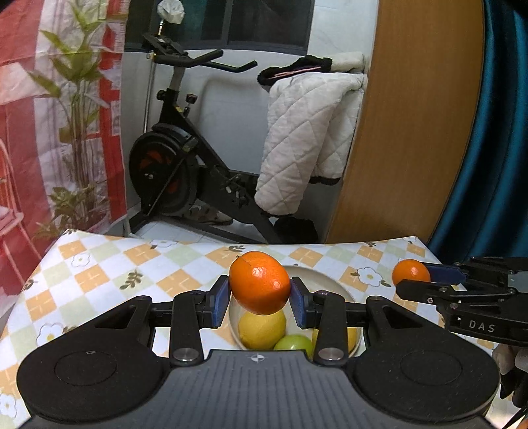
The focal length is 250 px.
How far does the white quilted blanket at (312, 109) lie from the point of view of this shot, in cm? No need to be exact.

Looks like 68 cm.

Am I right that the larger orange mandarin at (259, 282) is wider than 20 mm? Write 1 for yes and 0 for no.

1

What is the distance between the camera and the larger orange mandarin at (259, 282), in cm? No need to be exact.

14 cm or so.

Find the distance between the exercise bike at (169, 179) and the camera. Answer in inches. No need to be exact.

About 46 in.

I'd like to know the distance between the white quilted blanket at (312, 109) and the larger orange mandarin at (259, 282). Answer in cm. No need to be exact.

I'd say 68 cm.

